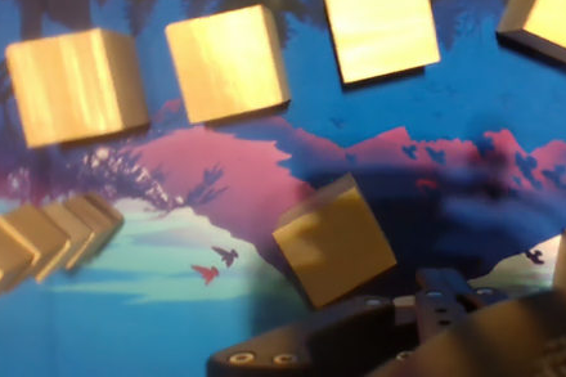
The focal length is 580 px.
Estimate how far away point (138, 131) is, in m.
0.41
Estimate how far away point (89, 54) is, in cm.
34.9
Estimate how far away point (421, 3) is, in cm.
35.3
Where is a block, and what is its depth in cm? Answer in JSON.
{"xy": [380, 14], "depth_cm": 35.3}
